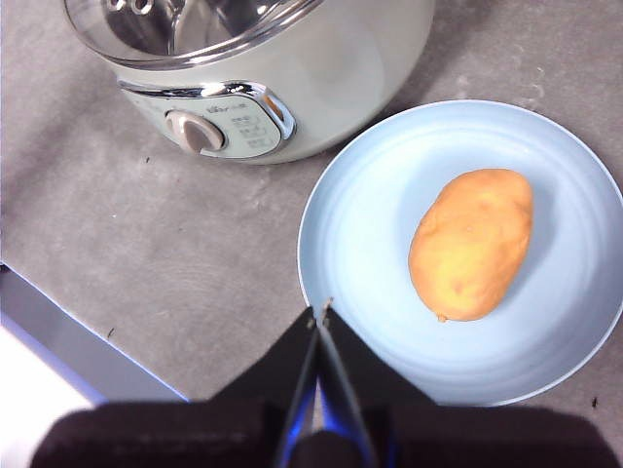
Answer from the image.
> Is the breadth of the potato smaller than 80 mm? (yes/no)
yes
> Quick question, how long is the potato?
92 mm
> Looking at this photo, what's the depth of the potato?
237 mm
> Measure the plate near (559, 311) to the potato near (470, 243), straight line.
77 mm
